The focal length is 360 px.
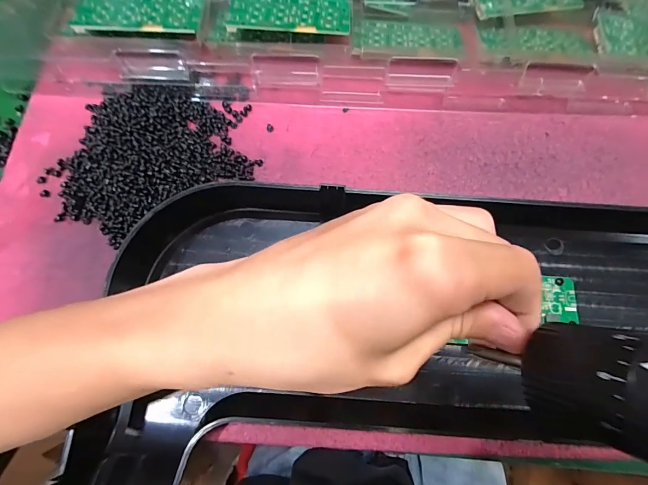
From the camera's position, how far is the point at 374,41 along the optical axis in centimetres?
29.1

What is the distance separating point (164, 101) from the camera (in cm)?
28.0

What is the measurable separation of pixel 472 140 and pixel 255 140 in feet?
0.561

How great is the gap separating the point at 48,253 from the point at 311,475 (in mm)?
303

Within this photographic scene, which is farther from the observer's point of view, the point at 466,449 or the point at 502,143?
the point at 502,143

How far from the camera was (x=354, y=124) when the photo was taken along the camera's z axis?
283 millimetres

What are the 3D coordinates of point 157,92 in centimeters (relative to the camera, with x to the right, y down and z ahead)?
(-13.1, -12.0, 28.4)

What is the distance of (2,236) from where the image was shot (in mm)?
256

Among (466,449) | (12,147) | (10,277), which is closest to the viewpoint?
(466,449)

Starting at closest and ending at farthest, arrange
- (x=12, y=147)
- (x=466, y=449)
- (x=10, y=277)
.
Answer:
(x=466, y=449) → (x=10, y=277) → (x=12, y=147)

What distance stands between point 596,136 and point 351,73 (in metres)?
0.202

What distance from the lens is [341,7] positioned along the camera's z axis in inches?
11.18

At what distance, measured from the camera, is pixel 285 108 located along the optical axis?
11.28 inches

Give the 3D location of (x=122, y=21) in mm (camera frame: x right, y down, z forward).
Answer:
(-152, -168, 272)

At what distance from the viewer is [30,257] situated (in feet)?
0.823

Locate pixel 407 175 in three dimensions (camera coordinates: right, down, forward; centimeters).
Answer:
(6.4, -5.2, 27.2)

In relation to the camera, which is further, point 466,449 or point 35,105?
point 35,105

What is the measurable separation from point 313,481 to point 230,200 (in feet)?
0.939

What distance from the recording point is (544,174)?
274 millimetres

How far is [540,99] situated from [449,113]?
7.4cm

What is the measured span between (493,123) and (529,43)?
0.078 metres

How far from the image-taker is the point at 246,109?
285 mm
